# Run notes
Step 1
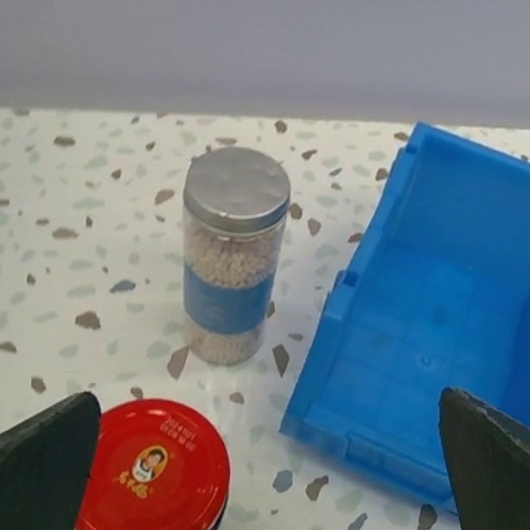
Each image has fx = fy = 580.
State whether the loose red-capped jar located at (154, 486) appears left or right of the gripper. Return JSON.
{"result": "left"}
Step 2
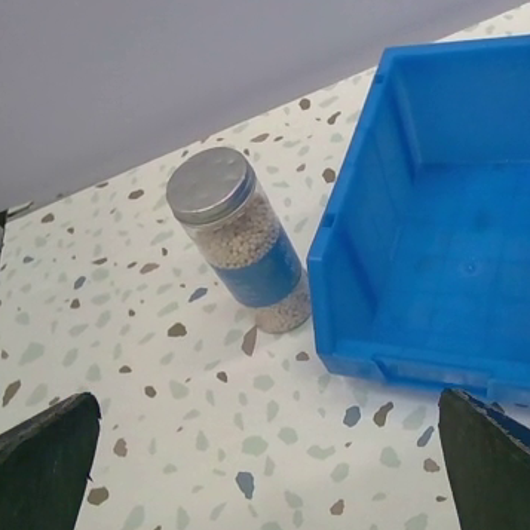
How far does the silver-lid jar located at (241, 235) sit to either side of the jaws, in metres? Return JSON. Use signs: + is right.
{"right_m": -0.030}
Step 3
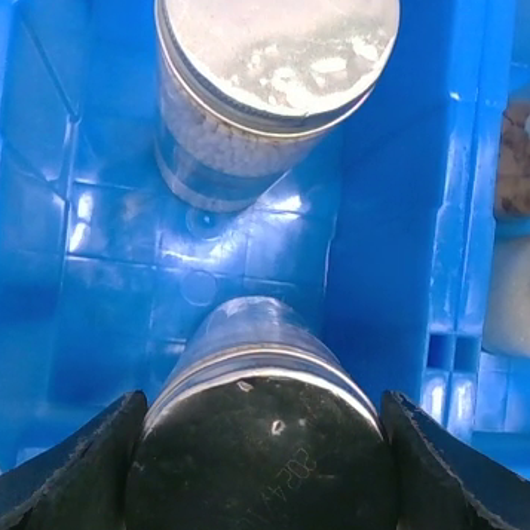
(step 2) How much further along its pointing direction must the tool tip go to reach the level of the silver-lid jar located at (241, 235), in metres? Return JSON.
{"result_m": 0.206}
